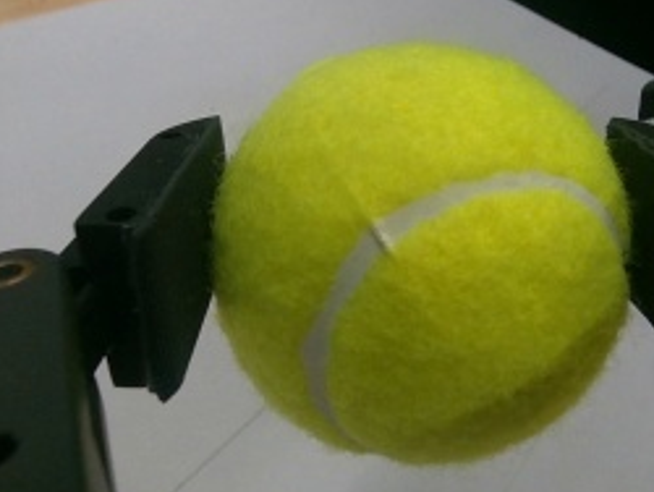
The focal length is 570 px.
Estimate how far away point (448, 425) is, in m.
0.067
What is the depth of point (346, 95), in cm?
6.8
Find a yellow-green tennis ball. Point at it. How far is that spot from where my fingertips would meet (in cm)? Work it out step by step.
Where the fingertips would meet: pixel (401, 182), depth ≈ 10.8 cm
Yellow-green tennis ball: pixel (425, 226), depth ≈ 5.9 cm
Ahead = object depth − fingertip depth = 5.9 − 10.8 = -4.9 cm
Right of the fingertips ≈ 0.0 cm
Down from the fingertips ≈ 0.7 cm
Straight-line distance = √(ahead² + right² + down²) = √((-4.9)² + 0.0² + 0.7²) = 4.9 cm
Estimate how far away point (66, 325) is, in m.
0.062
